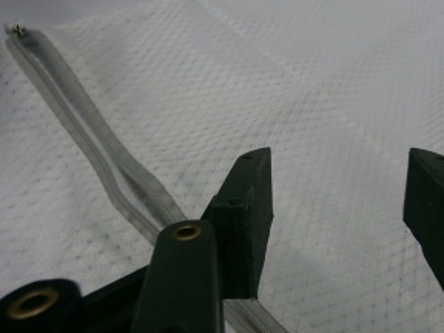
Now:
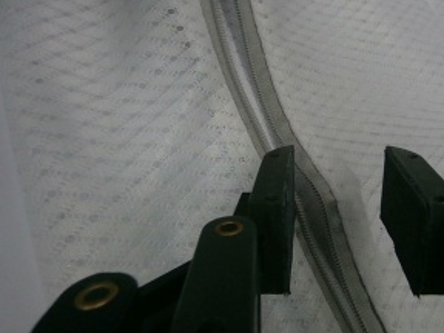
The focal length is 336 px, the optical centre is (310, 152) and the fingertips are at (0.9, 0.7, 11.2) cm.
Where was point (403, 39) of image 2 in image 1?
[217, 65]
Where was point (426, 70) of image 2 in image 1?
[241, 80]
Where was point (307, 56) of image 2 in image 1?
[137, 103]
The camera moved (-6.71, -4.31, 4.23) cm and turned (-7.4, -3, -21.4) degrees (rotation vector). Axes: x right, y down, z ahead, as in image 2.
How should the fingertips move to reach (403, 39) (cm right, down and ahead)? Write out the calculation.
In image 1: (217, 65)
Lens distortion: small
Without the rotation = (217, 65) rotated by (7.4, 3, 21.4) degrees = (279, -7)
Shift in x = 279 - 403 = -124 px
Pixels from centre = 279 - 310 = -31 px
Depth = (focal length * move right - pixels from centre * move ahead) / shift = (336 * (-6.71) - (-31) * 4.23) / (-124) = (-2254.56 - (-131.13)) / (-124) = -2123.43 / (-124) = 17.1 cm
Right of the camera = (x - centre x) * depth / focal length = (403 - 310) * 17.1 / 336 = 4.7 cm
Down from the camera = (y - centre y) * depth / focal length = (39 - 152) * 17.1 / 336 = -5.8 cm
From the fingertips = (right, down, depth) - fingertips = (4.7, -5.8, 17.1) - (0.9, 0.7, 11.2) = (3.8, -6.5, 5.9) cm
Between the fingers? no
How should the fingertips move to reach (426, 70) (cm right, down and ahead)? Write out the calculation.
In image 1: (241, 80)
Lens distortion: small
Without the rotation = (241, 80) rotated by (7.4, 3, 21.4) degrees = (296, 17)
Shift in x = 296 - 426 = -130 px
Pixels from centre = 296 - 310 = -14 px
Depth = (focal length * move right - pixels from centre * move ahead) / shift = (336 * (-6.71) - (-14) * 4.23) / (-130) = (-2254.56 - (-59.22)) / (-130) = -2195.34 / (-130) = 16.9 cm
Right of the camera = (x - centre x) * depth / focal length = (426 - 310) * 16.9 / 336 = 5.8 cm
Down from the camera = (y - centre y) * depth / focal length = (70 - 152) * 16.9 / 336 = -4.1 cm
From the fingertips = (right, down, depth) - fingertips = (5.8, -4.1, 16.9) - (0.9, 0.7, 11.2) = (4.9, -4.8, 5.7) cm
Between the fingers? no
